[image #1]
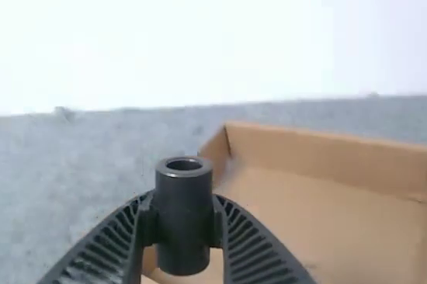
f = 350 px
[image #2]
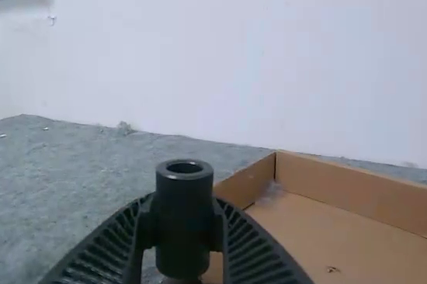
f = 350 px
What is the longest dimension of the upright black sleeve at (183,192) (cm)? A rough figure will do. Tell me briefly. Roughly 4 cm.
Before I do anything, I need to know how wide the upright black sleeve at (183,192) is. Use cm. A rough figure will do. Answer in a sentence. I'd put it at 2 cm.
